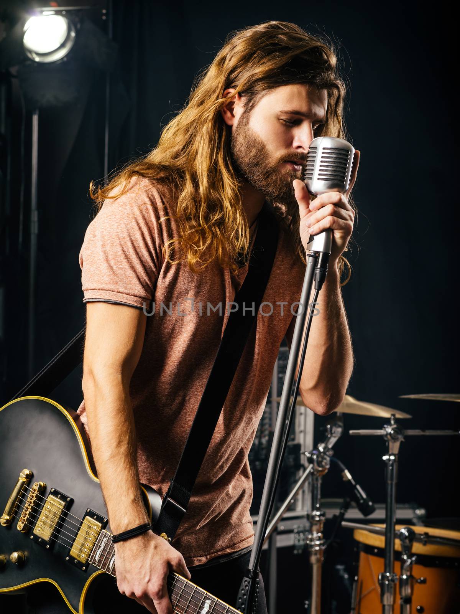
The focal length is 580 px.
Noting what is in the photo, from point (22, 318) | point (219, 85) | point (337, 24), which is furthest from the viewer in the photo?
point (337, 24)

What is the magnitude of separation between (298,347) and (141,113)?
280 cm

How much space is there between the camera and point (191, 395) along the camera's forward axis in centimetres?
149

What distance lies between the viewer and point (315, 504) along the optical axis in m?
3.39

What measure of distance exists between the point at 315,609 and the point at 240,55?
2983 millimetres

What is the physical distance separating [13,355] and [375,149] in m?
2.60

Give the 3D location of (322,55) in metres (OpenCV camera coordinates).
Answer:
(0.27, -0.72, 1.68)

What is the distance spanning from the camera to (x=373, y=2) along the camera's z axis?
12.4ft

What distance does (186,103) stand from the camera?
349 cm

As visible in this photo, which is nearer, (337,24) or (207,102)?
(207,102)

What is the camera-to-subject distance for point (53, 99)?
3.08m

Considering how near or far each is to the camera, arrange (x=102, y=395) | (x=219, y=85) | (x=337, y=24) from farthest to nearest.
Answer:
(x=337, y=24) → (x=219, y=85) → (x=102, y=395)

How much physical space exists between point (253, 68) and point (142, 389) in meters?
0.94

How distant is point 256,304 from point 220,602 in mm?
717

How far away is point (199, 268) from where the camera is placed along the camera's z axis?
149 centimetres

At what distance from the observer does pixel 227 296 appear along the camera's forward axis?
155 cm

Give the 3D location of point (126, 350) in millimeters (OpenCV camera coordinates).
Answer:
(-232, 99, 1315)

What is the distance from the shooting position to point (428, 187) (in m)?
3.93

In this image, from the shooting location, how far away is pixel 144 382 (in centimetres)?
147

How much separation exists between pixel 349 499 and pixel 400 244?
1681mm

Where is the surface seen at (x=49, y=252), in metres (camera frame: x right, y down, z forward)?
(-0.98, -0.30, 3.18)

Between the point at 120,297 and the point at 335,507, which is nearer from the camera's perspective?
the point at 120,297
